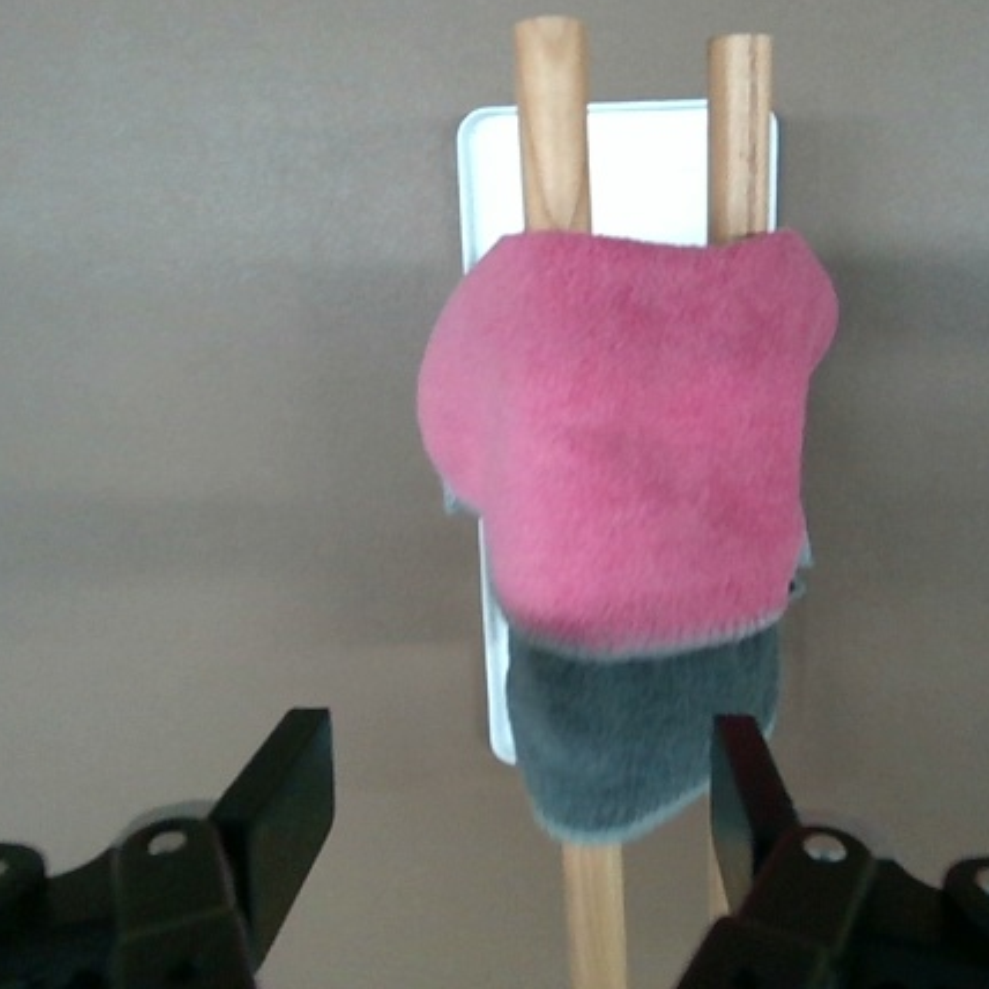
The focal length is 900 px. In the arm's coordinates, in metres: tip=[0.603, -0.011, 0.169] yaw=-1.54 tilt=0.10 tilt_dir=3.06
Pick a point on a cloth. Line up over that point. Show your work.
Cloth: pixel (629, 435)
Going straight down, the gripper lands at: (534, 686)
Gap right in the picture ≈ 0.022 m
Gap up in the picture ≈ 0.058 m
Picture right, in the arm's axes = (cos(yaw), sin(yaw)) = (cos(-1.54), sin(-1.54)) = (0.031, -1.000)
Picture up, in the arm's axes = (-sin(yaw), cos(yaw)) = (1.000, 0.031)
Move = gap right * picture right + gap up * picture up = 0.022 * (0.031, -1.000) + 0.058 * (1.000, 0.031) = (0.059, -0.020) m
New position = tip + move = (0.603, -0.011) + (0.059, -0.020) = (0.662, -0.031) m
Distance to move = sqrt(0.059^2 + (-0.020)^2) = 0.062 m
Already lined up (within 0.02 m)? 0.062 >= 0.02, so no
